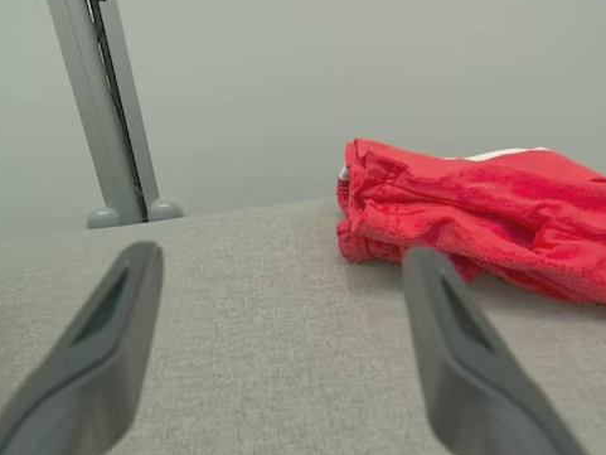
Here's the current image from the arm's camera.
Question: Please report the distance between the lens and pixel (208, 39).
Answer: 612 mm.

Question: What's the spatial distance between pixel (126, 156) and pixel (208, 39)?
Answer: 161 mm.

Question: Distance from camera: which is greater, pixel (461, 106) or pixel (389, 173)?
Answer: Pixel (461, 106).

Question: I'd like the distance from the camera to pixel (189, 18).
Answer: 600 mm.

